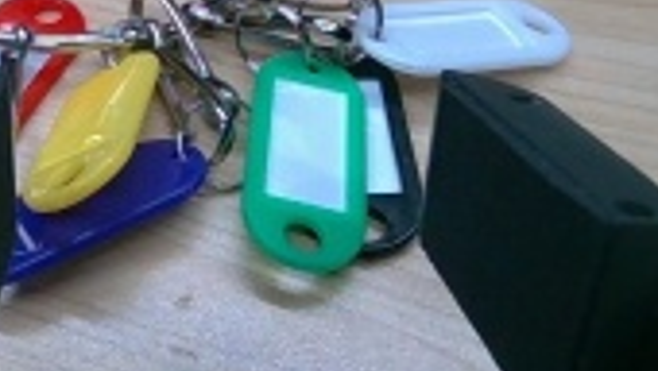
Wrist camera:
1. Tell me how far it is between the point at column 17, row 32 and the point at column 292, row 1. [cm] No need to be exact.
roughly 6 centimeters
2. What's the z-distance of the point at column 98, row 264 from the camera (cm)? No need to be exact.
Roughly 14 centimeters.
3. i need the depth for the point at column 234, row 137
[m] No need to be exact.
It's 0.16 meters away.
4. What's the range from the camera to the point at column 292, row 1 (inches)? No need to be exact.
Estimated at 7 inches.
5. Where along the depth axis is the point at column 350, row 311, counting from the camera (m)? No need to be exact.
That's 0.15 meters.
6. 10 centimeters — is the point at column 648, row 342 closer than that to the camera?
yes
